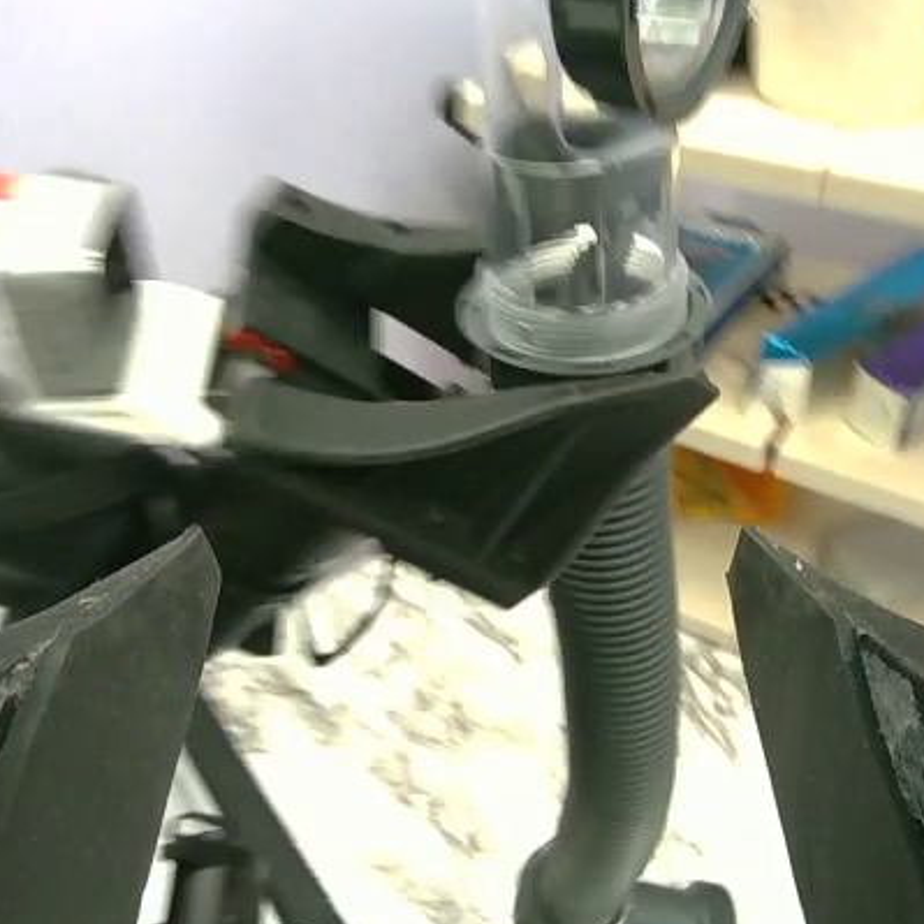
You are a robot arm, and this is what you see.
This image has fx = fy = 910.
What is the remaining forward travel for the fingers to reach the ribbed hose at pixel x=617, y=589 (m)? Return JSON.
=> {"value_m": 0.075}
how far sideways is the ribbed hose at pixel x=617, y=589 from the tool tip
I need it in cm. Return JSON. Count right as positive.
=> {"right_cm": 4.3}
